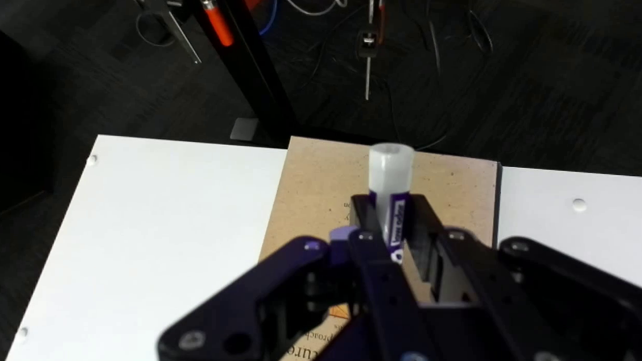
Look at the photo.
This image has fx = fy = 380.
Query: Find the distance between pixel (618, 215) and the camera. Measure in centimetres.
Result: 38.8 cm
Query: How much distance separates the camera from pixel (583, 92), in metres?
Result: 1.075 m
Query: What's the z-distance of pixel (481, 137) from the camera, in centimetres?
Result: 107.1 cm
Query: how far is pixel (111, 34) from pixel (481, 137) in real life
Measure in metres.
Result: 1.393 m
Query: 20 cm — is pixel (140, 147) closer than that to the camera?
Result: no
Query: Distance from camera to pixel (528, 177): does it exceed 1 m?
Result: no
